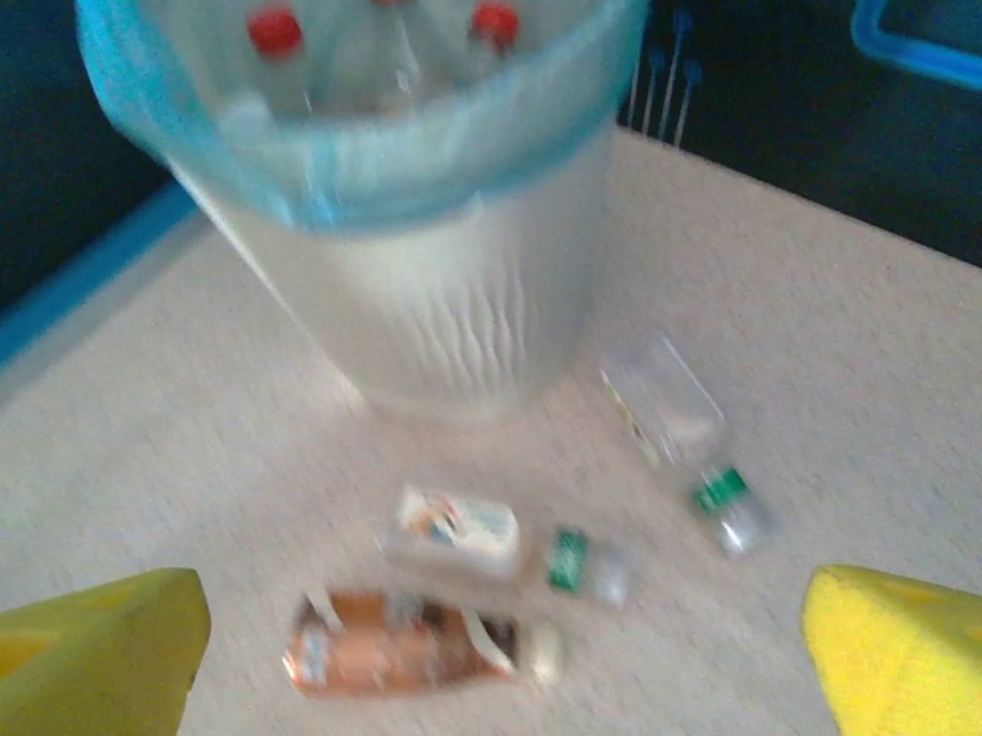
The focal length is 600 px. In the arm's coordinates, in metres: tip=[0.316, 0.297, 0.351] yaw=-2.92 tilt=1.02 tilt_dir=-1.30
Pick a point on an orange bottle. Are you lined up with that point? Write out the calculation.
Orange bottle: pixel (407, 657)
Going straight down, the gripper lands at: (545, 708)
Offset right in the picture: about -0.079 m
Offset up in the picture: about 0.025 m
Picture right, in the arm's axes = (cos(yaw), sin(yaw)) = (cos(-2.92), sin(-2.92)) = (-0.976, -0.220)
Picture up, in the arm's axes = (-sin(yaw), cos(yaw)) = (0.220, -0.976)
Move = offset right * picture right + offset up * picture up = -0.079 * (-0.976, -0.220) + 0.025 * (0.220, -0.976) = (0.083, -0.007) m
Goal = tip + move = (0.316, 0.297) + (0.083, -0.007) = (0.399, 0.290) m
Distance to move = sqrt(0.083^2 + (-0.007)^2) = 0.083 m
Lined up (within 0.02 m)? 0.083 >= 0.02, so no
